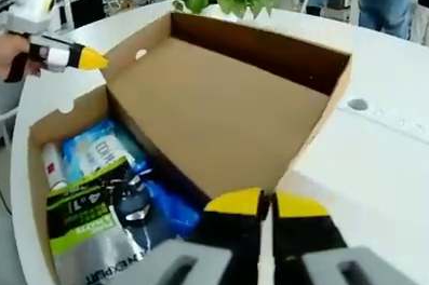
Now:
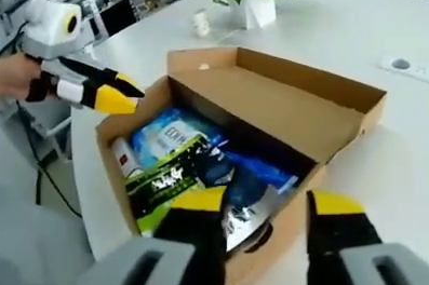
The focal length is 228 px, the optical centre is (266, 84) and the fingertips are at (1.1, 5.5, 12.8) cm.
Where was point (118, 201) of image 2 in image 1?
[34, 215]
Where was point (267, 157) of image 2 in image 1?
[187, 197]
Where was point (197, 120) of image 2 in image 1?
[128, 138]
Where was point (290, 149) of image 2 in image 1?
[203, 196]
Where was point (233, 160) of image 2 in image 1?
[151, 194]
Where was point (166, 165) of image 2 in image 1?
[87, 185]
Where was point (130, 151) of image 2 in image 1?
[58, 160]
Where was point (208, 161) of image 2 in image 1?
[125, 190]
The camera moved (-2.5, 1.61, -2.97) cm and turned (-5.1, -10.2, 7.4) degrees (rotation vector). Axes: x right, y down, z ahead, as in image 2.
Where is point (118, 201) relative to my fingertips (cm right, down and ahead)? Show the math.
Same point in image 1: (34, 215)
Lens distortion: too large to triangulate
Depth by eye: about 16.5 cm
Right of the camera: about -14.3 cm
Down from the camera: about 11.3 cm
Offset = (right, down, depth) - fingertips = (-14.3, 11.3, 16.5) - (1.1, 5.5, 12.8) = (-15.4, 5.8, 3.7) cm
Between the fingers? no
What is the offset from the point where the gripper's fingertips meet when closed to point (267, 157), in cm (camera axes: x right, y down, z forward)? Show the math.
Same point in image 1: (187, 197)
Lens distortion: too large to triangulate
Depth by eye: about 21.8 cm
Right of the camera: about 0.1 cm
Down from the camera: about 7.2 cm
Offset = (right, down, depth) - fingertips = (0.1, 7.2, 21.8) - (1.1, 5.5, 12.8) = (-1.0, 1.7, 9.0) cm
Between the fingers? no
